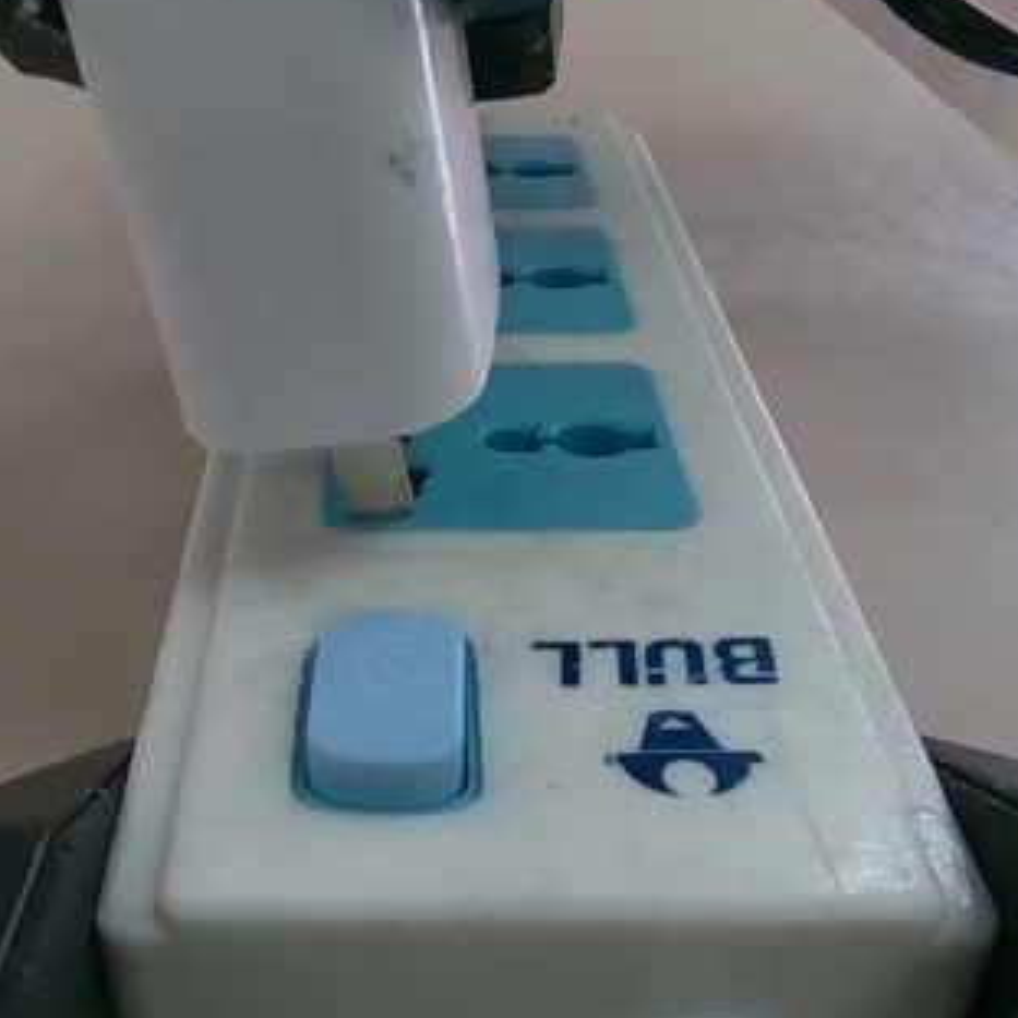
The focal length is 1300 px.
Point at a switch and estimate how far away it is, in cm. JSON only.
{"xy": [391, 715], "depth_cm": 9.1}
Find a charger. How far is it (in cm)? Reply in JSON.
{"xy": [292, 175], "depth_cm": 8.6}
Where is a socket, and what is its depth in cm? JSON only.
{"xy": [554, 450], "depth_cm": 12.7}
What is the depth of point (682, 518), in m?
0.117
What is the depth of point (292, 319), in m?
0.093
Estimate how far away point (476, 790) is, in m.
0.090
